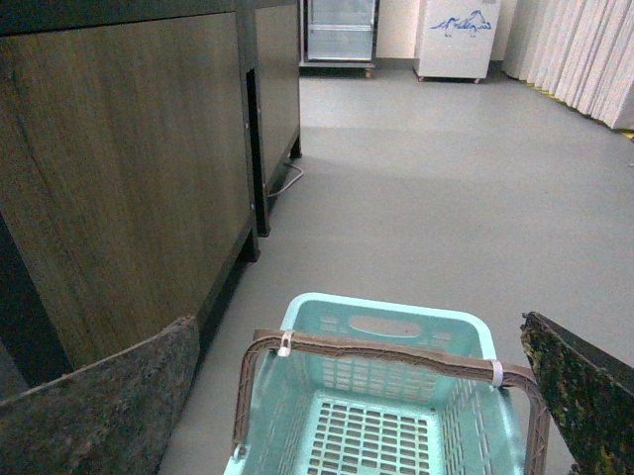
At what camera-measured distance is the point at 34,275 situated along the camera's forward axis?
0.318 metres

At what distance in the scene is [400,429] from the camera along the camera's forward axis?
62.7 centimetres

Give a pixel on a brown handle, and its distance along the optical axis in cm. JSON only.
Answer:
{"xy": [396, 352], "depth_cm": 36.6}

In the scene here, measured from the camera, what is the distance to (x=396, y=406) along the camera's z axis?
65.9 cm

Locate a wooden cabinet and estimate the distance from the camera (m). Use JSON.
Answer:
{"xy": [130, 168], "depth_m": 0.453}

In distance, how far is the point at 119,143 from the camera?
1.408 feet

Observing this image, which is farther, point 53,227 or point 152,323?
point 152,323

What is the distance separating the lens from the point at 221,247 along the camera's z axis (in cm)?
76.8

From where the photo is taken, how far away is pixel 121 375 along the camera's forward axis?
71mm

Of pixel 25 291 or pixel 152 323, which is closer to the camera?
pixel 25 291

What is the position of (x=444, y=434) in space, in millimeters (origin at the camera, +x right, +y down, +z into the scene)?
(195, 293, 600)

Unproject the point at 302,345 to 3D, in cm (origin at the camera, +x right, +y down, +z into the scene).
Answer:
(-1.3, 9.9, 38.3)

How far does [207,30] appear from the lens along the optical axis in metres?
0.659

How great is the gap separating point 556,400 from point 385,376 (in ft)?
1.920

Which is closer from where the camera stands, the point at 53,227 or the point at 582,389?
the point at 582,389

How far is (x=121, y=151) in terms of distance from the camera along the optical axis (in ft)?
1.424

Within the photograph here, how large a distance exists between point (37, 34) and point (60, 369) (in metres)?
0.283

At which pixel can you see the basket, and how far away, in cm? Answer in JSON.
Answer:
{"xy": [467, 332], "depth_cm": 56.7}

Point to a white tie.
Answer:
(497, 373)

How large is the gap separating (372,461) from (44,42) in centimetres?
63.6

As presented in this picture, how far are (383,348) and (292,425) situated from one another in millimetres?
269
